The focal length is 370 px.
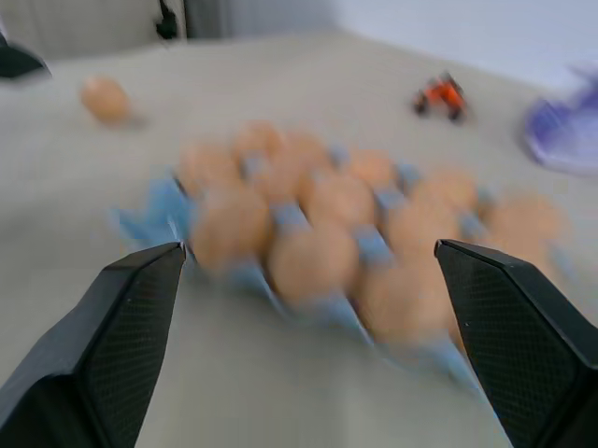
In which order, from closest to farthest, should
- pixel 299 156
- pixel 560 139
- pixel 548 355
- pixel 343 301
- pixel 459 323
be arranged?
pixel 548 355 → pixel 459 323 → pixel 343 301 → pixel 299 156 → pixel 560 139

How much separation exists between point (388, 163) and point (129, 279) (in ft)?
0.712

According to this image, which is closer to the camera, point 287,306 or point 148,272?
point 148,272

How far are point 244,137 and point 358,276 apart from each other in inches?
5.84

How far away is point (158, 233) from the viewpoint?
0.745 feet

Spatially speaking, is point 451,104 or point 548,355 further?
point 451,104

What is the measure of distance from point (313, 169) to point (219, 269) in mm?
87

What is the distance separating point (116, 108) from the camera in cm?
38.8

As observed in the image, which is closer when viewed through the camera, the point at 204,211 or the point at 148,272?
the point at 148,272

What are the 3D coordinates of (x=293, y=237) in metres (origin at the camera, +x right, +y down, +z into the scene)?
(0.000, 0.007, 0.186)

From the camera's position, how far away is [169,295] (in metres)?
0.092

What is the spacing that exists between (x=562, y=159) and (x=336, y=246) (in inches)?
12.08

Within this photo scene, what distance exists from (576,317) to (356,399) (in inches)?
4.96

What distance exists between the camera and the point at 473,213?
23.9cm

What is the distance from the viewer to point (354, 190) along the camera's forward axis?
0.730 ft

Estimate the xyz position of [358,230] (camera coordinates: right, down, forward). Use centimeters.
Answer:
(3.6, 0.4, 20.9)

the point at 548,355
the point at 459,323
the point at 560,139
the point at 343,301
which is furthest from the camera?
the point at 560,139

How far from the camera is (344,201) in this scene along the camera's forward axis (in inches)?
8.49

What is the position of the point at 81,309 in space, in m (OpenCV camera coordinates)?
(-0.037, 0.015, 0.064)

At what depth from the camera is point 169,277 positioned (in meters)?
0.092

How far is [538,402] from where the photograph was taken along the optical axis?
6.3 centimetres

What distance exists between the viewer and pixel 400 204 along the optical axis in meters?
0.214

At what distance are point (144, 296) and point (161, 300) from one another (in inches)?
0.42
